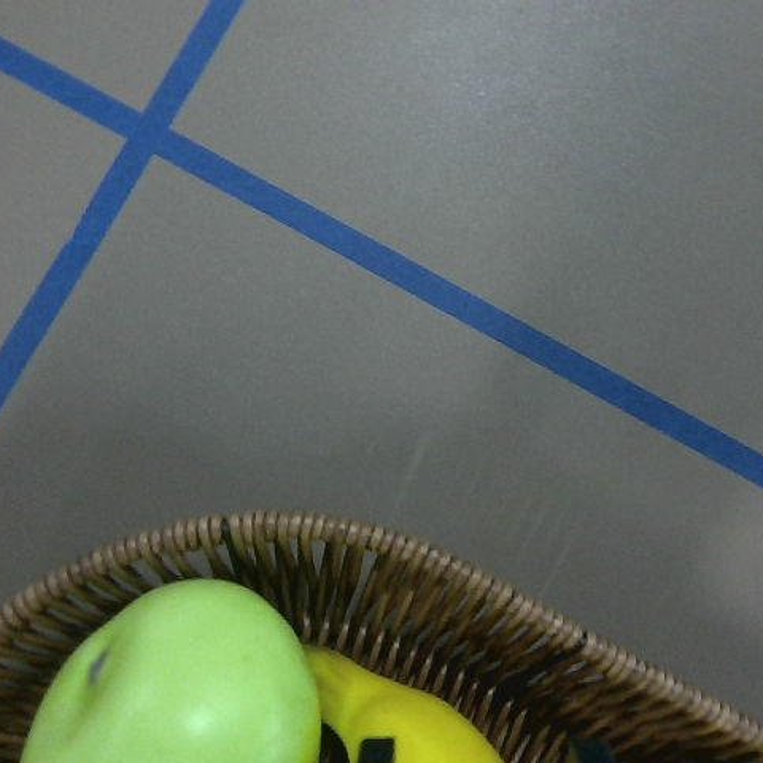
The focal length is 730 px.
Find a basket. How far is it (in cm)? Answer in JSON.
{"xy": [363, 588], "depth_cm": 22.1}
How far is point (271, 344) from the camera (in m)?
0.245
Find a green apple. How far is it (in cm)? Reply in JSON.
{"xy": [197, 674], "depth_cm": 17.0}
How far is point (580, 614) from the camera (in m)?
0.248
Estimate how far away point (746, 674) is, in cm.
25.1
